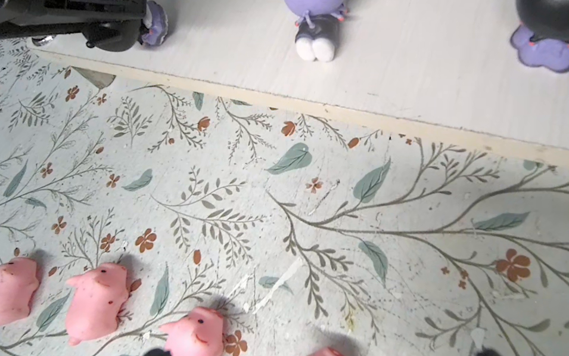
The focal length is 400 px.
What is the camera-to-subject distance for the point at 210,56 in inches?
10.22

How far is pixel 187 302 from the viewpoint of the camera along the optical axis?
276mm

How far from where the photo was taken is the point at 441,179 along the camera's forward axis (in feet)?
0.773

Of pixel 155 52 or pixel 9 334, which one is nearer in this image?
pixel 155 52

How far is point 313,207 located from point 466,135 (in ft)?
0.374

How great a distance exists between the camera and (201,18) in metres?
0.278

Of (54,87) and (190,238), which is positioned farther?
(54,87)

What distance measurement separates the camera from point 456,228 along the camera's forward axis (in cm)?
22.3

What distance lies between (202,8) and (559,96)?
0.747 ft

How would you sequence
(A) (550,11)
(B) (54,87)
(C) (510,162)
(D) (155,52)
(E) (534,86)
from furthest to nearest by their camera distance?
(B) (54,87), (D) (155,52), (C) (510,162), (E) (534,86), (A) (550,11)

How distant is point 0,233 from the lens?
37.6 cm

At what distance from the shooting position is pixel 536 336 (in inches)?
7.47

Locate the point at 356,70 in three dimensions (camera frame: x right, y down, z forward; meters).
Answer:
(0.039, -0.055, 0.210)

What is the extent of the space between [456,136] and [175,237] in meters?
0.205

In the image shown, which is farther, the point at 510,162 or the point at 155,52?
the point at 155,52

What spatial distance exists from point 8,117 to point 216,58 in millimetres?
306

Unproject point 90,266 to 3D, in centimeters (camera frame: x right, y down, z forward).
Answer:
(-14.3, 6.0, 32.2)

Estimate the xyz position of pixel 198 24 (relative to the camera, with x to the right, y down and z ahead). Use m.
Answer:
(-0.058, -0.099, 0.276)

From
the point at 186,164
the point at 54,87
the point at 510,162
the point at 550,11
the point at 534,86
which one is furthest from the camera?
the point at 54,87

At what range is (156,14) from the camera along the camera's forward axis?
0.268 metres

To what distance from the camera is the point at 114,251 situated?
0.317 meters

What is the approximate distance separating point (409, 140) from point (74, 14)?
0.197 m

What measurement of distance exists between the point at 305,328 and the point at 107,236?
0.175 m
